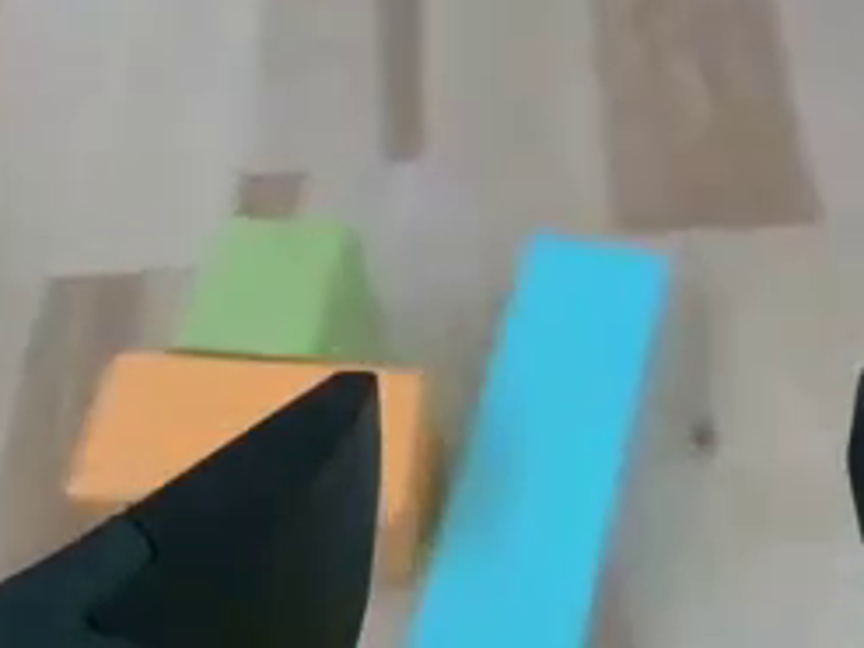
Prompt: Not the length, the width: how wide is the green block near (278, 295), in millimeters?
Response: 34 millimeters

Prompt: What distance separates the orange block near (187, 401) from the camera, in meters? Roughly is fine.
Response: 0.21 meters

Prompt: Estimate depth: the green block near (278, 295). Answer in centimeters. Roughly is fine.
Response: 22 centimeters

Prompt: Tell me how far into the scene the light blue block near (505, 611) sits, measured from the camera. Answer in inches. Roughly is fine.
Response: 8 inches

